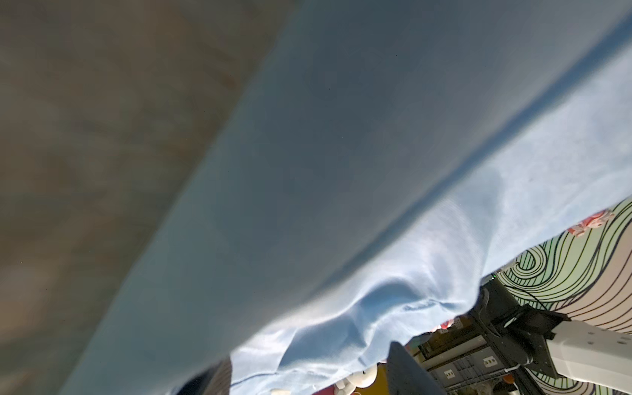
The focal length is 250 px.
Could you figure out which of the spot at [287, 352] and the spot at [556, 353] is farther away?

The spot at [556, 353]

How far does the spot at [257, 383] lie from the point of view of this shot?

5.5 inches

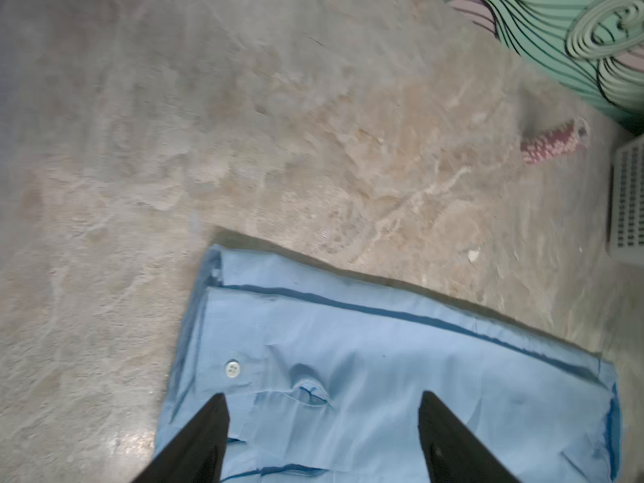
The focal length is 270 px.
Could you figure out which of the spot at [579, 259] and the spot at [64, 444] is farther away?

The spot at [579, 259]

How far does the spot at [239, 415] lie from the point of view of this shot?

9.1 inches

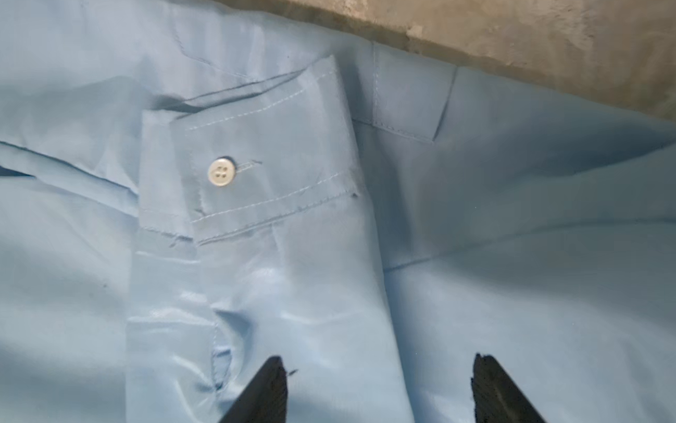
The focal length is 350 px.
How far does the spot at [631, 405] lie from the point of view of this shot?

5.4 inches

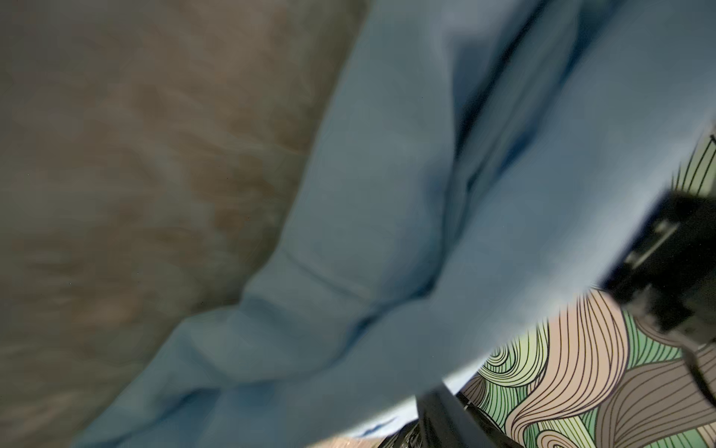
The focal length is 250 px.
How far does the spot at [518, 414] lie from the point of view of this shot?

25.9 inches

